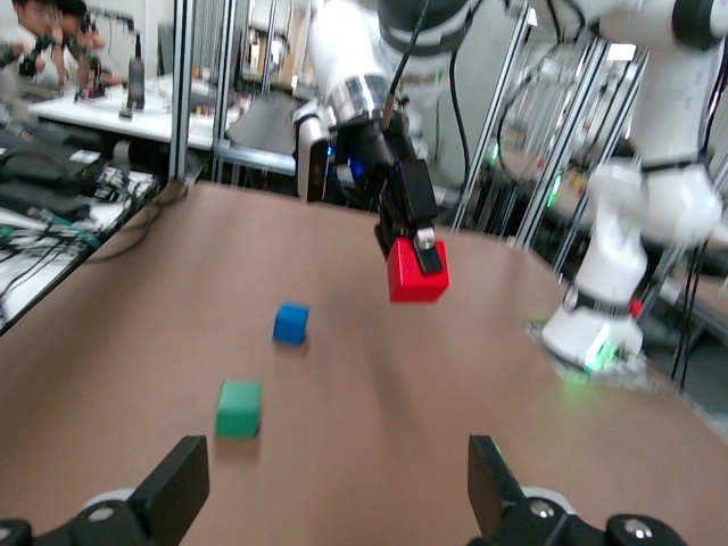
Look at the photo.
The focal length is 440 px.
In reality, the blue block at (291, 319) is 5.3 cm wide.
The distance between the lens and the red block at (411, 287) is 48.3 cm.
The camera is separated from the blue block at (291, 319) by 73.1 cm.
